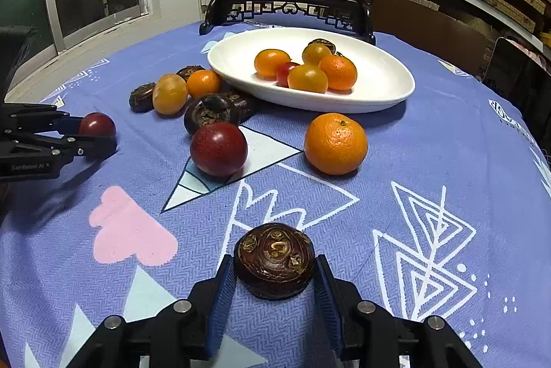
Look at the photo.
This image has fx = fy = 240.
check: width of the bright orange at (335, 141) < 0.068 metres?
Yes.
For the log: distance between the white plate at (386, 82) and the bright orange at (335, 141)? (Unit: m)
Roughly 0.187 metres.
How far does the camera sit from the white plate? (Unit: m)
Roughly 0.258 metres.
